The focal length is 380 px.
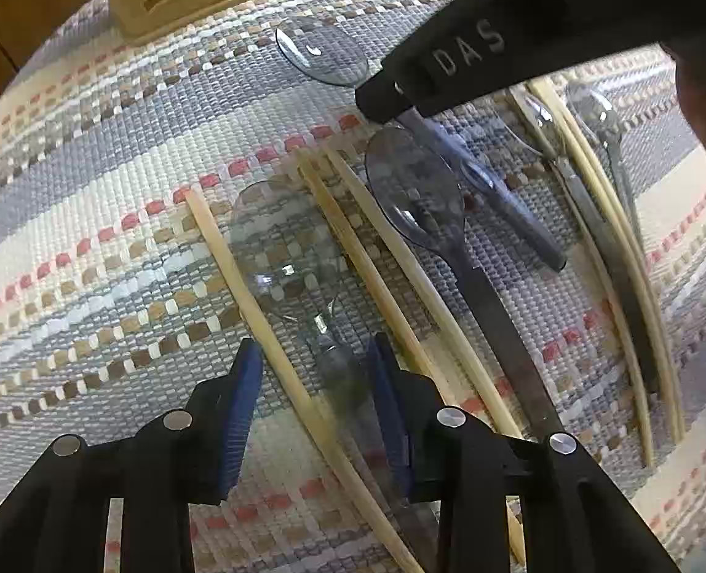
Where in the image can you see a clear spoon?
[283, 242]

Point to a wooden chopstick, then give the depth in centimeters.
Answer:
(249, 304), 12.7 centimeters

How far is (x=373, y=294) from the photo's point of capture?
0.131 metres

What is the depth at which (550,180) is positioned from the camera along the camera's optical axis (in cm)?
14.7

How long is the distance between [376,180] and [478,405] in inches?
3.61

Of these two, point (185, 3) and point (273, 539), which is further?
point (185, 3)

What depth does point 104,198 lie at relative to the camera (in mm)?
133

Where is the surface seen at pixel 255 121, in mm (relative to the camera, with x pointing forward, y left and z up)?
(145, 41, 70)

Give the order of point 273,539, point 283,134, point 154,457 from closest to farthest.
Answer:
point 154,457
point 273,539
point 283,134

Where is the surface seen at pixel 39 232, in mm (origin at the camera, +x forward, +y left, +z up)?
(127, 143, 22)

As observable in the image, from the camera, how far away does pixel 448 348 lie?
0.421 feet

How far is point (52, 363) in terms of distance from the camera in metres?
0.115

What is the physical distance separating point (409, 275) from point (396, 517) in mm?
86

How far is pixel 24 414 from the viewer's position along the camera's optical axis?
0.354 ft

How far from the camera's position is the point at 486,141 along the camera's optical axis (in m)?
0.149

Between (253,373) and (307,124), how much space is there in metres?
0.101

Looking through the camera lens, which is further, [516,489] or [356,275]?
[356,275]

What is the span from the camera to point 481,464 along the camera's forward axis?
71mm

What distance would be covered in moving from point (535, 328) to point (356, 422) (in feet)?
0.245

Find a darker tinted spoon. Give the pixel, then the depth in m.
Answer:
(418, 193), 0.141 m
